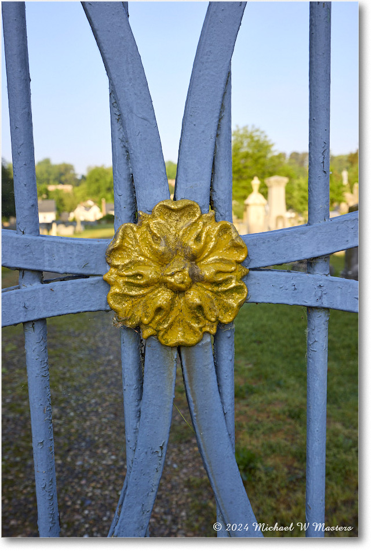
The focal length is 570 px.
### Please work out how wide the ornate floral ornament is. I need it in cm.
10.5

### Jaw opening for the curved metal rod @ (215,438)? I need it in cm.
2.4

